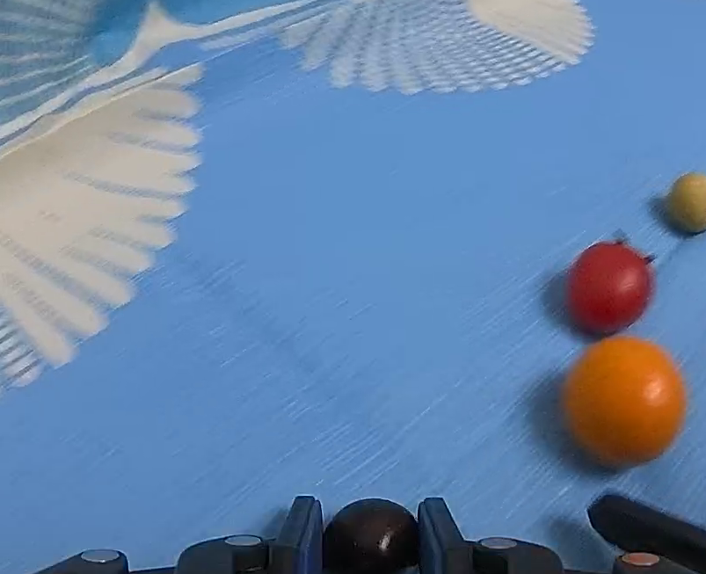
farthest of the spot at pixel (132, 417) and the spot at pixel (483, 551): The spot at pixel (132, 417)
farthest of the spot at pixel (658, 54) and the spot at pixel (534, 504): The spot at pixel (658, 54)
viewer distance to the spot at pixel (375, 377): 20.0 centimetres
